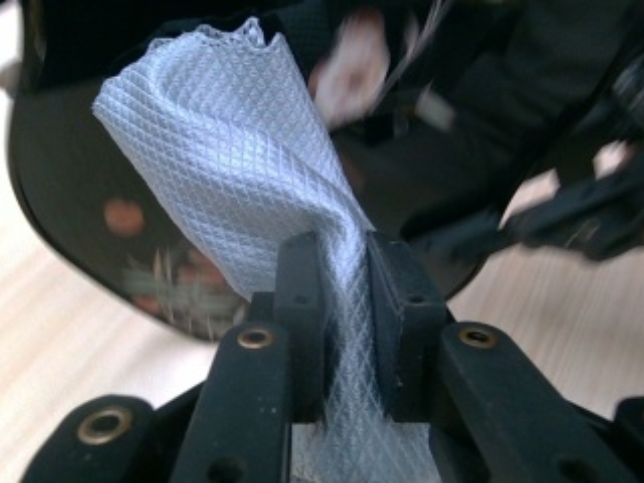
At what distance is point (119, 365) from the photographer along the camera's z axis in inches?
9.88

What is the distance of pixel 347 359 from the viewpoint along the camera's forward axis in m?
0.089

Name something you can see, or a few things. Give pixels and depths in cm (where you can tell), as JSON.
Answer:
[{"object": "cloth", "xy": [224, 151], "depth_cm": 9.6}, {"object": "panel", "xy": [73, 190]}]

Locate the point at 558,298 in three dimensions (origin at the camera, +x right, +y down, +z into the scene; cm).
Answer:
(15.4, 3.7, 29.2)

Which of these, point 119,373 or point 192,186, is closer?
point 192,186

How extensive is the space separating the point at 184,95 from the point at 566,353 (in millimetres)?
274

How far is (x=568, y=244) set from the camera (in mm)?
166

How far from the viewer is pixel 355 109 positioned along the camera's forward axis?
0.124 metres

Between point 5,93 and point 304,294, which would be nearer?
point 304,294

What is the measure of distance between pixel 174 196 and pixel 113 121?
21 mm

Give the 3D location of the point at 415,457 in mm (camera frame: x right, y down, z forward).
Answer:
(18, 43, 87)

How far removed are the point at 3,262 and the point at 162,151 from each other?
25.2 centimetres

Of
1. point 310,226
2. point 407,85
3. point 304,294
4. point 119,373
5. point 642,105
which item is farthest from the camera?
point 119,373

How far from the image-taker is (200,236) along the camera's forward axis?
0.109m

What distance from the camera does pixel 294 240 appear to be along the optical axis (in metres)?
0.097

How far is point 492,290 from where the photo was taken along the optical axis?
29.1 centimetres

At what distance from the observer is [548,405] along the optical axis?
2.23 inches

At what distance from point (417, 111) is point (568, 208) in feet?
0.235
